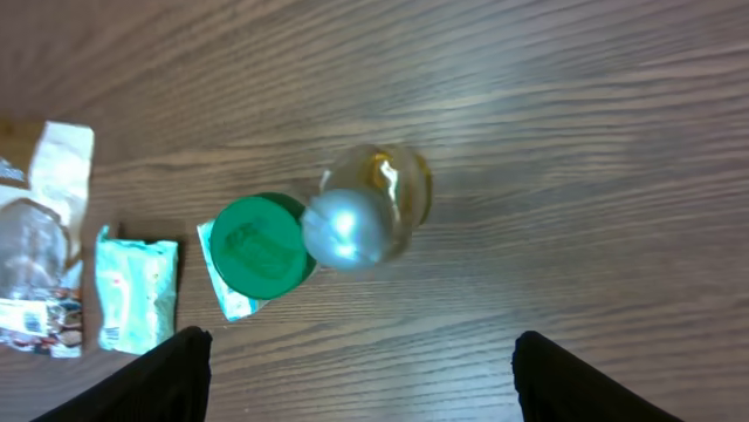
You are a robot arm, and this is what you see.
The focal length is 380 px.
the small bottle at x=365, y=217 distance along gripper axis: 2.0 inches.
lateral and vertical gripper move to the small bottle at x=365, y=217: Left 0.1 inches / up 0.5 inches.
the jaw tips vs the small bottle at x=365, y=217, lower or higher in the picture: Lower.
